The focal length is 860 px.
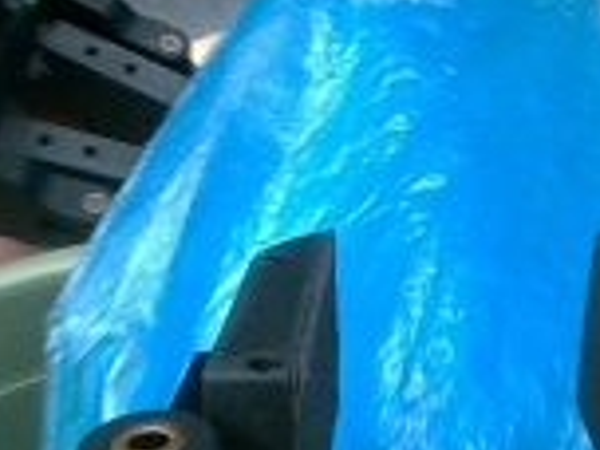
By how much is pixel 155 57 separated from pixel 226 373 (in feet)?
0.531

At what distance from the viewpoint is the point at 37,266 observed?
0.649 ft

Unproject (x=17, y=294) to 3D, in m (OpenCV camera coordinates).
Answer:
(-0.063, 0.016, 0.199)

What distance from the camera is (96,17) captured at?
0.217 m

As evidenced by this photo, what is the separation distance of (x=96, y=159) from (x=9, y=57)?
0.031 m

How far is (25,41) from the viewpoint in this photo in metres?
0.210

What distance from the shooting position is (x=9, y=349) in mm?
208

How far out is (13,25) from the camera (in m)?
0.205

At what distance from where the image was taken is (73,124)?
0.230m

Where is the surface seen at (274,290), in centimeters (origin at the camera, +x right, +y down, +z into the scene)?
(-0.2, 0.7, 8.8)

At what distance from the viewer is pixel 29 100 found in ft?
0.724

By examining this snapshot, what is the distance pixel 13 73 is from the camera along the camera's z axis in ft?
0.684

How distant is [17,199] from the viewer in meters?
0.195

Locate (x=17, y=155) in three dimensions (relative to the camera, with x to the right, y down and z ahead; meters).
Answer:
(-0.061, -0.015, 0.193)

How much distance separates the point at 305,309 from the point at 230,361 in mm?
12
